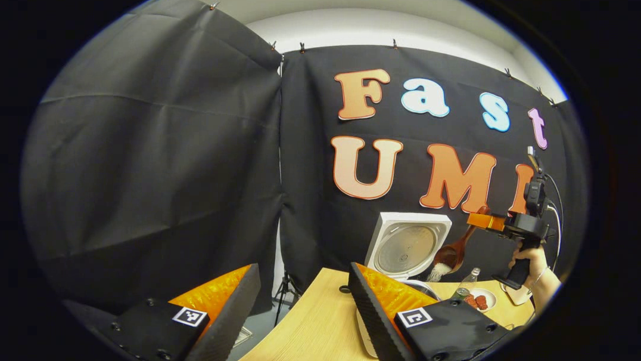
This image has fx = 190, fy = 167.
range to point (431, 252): 0.461 metres
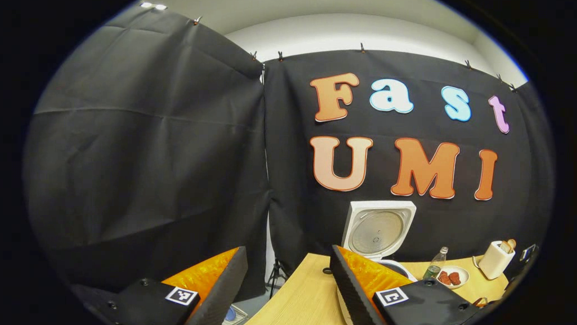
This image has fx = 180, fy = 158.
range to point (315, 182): 0.957 metres
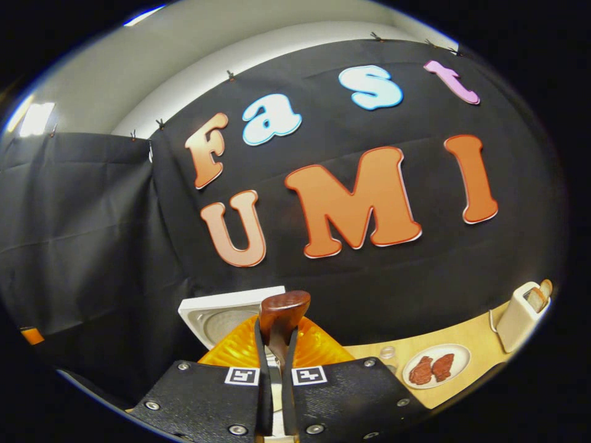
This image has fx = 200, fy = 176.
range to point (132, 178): 0.744 metres
